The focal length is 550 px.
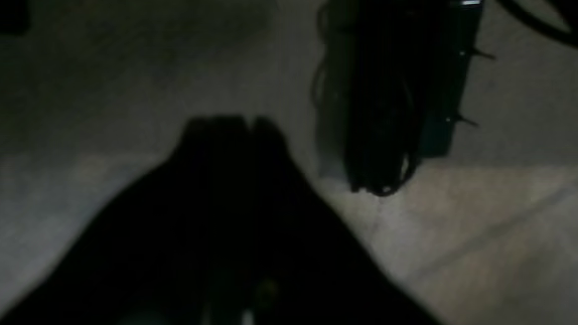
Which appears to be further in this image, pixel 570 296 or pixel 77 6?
pixel 570 296

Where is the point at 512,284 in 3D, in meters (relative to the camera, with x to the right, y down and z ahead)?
(0.312, 0.174, 0.816)

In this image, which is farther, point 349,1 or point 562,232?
point 562,232

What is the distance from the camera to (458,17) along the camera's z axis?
529 millimetres

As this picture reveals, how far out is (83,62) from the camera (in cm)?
57.3

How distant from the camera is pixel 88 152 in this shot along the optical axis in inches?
25.04

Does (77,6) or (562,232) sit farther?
(562,232)

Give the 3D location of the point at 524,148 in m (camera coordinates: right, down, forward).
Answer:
(0.275, -0.016, 0.692)

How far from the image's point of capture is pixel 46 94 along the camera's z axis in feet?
1.940

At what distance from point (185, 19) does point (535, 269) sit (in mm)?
588

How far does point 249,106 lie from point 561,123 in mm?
361

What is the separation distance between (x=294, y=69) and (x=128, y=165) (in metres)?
0.230

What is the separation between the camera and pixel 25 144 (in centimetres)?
62.4

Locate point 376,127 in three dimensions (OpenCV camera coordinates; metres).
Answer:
(0.089, -0.037, 0.597)

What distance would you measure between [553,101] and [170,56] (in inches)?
16.91

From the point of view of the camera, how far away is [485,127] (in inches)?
26.46

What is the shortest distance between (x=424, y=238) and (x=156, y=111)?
15.72 inches

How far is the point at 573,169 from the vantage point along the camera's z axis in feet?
2.337

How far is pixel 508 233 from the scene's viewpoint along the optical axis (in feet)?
2.510

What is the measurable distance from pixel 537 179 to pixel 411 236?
0.167 metres

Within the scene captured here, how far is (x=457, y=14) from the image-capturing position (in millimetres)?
526
